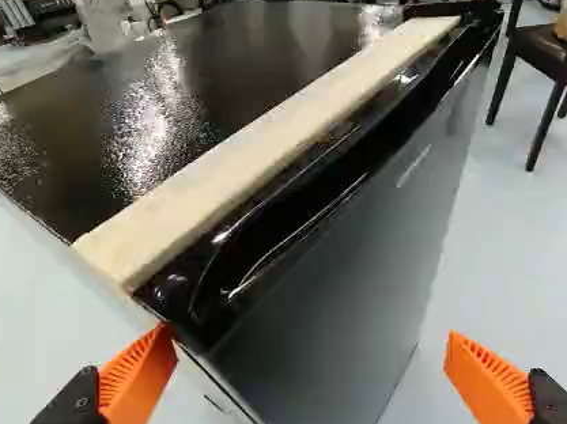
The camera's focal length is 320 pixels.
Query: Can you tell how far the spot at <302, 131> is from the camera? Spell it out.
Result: nine inches
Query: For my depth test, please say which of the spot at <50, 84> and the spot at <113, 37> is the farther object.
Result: the spot at <113, 37>
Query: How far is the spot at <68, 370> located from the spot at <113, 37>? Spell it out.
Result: one hundred four inches
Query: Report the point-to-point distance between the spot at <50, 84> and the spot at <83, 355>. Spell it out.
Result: thirty-eight inches
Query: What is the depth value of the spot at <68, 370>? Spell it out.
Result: forty inches
